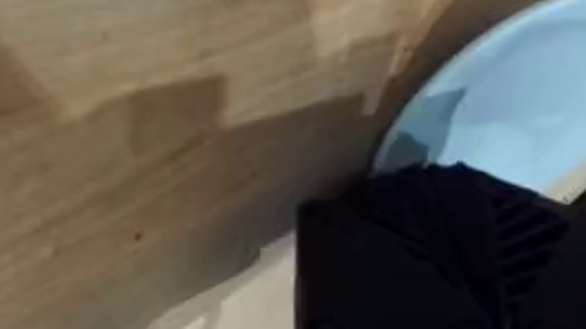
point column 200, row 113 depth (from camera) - 4.9 inches.
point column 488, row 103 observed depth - 7.7 inches.
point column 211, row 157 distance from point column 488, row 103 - 4.0 inches.
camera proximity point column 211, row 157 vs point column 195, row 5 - Point column 195, row 5.
